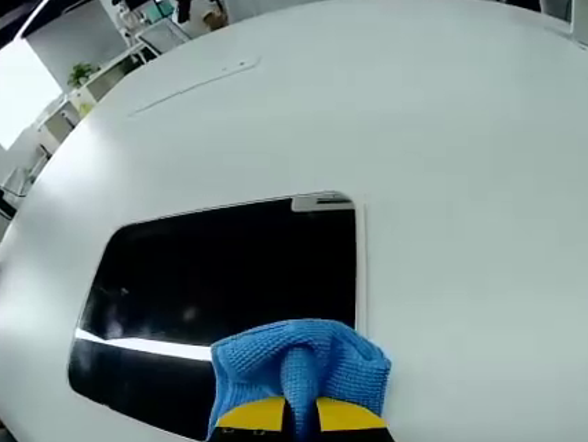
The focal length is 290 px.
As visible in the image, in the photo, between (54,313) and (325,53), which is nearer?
(54,313)

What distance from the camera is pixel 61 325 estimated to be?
20.6cm

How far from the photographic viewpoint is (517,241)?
5.60 inches

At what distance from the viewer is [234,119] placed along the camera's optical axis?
12.43 inches

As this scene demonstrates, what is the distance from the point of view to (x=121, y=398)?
0.461 feet

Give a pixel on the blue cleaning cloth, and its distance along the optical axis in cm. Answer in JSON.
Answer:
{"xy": [300, 365], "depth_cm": 10.0}

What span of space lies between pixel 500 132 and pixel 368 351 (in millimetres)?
226

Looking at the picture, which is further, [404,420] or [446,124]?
[446,124]

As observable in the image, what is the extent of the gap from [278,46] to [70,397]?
1.955 ft

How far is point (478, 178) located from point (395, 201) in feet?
0.226

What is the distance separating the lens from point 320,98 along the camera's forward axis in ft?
0.962

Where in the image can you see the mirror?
(227, 292)

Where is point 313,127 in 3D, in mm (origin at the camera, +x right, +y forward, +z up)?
(18, 259, 87)

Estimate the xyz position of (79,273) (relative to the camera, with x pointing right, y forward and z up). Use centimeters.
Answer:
(-22.7, 24.2, -4.6)

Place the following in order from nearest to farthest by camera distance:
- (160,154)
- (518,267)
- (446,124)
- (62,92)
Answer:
(518,267), (446,124), (160,154), (62,92)

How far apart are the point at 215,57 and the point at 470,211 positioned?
60.6 centimetres

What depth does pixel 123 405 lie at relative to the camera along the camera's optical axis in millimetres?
137

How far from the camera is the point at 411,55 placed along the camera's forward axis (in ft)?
1.078

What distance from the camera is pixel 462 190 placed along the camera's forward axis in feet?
0.572
